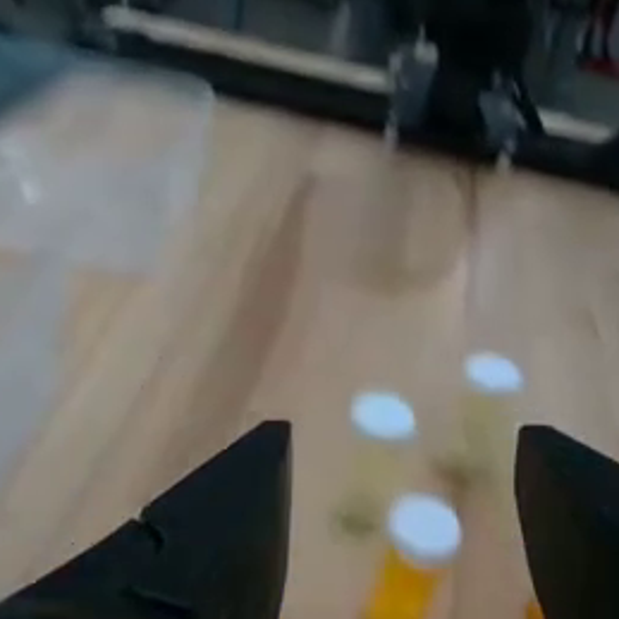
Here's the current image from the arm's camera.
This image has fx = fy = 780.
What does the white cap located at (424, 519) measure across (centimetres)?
approximately 2.6 centimetres
